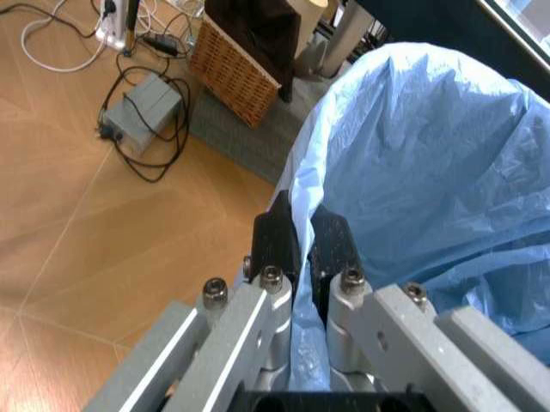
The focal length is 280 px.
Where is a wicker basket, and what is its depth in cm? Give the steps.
Location: (222, 64)
Edges: (211, 90), (246, 53)
Span in the image = √((246 - 211)² + (90 - 53)²) = 51 px
True span ≈ 17.4 cm
Depth = focal length × true span / span in the image = 280 × 17.4 / 51 = 95.5 cm
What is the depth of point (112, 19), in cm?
99.0
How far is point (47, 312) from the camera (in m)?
0.62
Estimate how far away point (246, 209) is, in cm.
102.0
